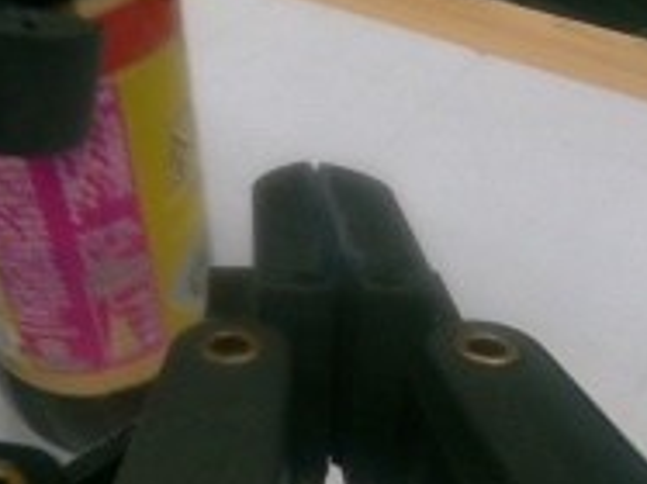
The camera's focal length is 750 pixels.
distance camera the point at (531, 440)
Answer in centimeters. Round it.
It's 6 centimeters away.
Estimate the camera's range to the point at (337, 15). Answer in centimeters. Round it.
I'd estimate 40 centimeters.
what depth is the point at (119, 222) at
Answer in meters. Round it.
It's 0.14 meters away.
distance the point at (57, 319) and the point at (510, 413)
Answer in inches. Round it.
Just about 5 inches.
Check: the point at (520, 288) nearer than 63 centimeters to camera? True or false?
true
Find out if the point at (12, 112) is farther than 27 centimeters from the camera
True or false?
false
